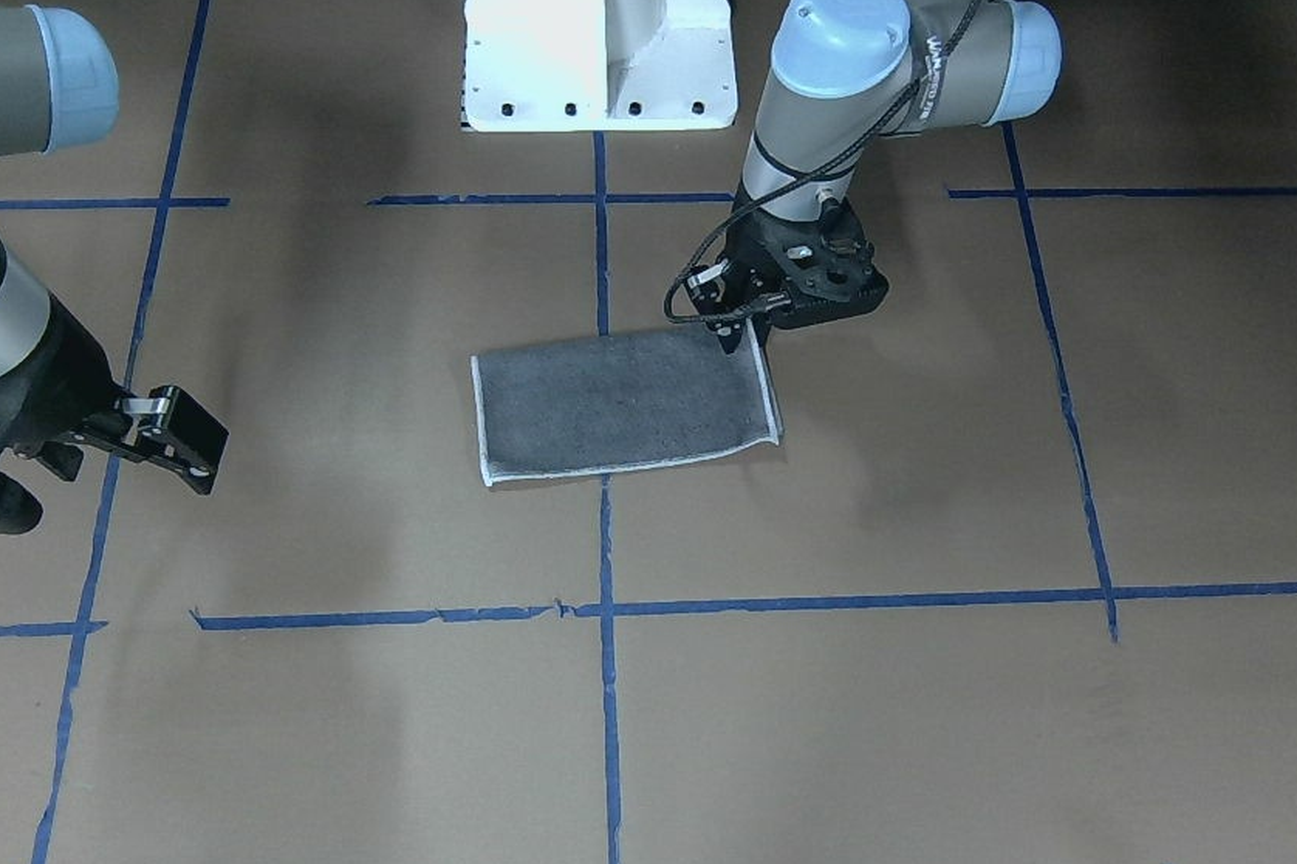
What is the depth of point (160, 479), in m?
0.858
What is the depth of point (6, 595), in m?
0.816
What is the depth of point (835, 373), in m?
0.928
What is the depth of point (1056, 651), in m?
0.838
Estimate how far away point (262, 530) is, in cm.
84.7
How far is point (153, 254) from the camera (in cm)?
95.3
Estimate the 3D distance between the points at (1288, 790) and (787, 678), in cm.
38.3
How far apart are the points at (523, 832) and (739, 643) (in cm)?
21.2
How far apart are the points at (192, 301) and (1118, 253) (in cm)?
83.9
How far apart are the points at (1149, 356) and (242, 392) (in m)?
0.789
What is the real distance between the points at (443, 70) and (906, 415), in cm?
56.6
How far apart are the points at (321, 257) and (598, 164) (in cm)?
26.9
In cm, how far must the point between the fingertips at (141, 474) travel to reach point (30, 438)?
12.5
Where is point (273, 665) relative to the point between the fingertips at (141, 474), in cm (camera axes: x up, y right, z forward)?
-14.3, 4.1, 11.7
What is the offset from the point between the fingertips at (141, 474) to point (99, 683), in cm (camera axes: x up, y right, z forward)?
-15.5, -8.3, 10.4
